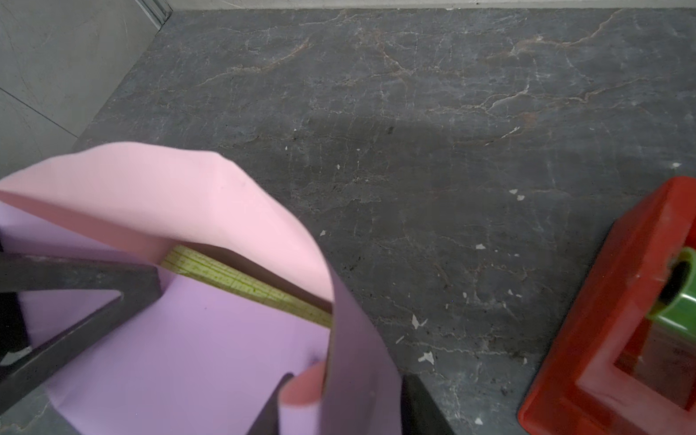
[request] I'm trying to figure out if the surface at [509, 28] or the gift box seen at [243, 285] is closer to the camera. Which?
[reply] gift box seen at [243, 285]
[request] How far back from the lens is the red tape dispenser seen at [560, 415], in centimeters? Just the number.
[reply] 14.7
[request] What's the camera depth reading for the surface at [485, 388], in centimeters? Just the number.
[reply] 20.0
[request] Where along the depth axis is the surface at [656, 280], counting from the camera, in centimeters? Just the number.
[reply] 14.3
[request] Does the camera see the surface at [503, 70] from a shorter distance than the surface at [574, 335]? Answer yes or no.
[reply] no
